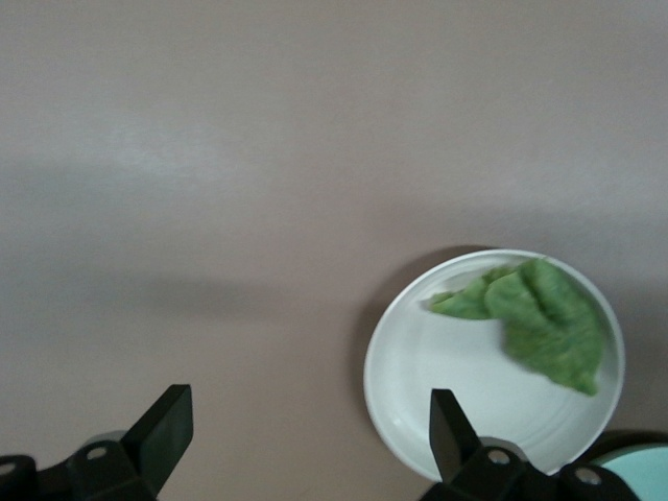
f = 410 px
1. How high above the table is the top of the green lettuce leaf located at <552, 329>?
4.1 cm
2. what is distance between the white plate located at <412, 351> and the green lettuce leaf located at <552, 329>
10.4 cm
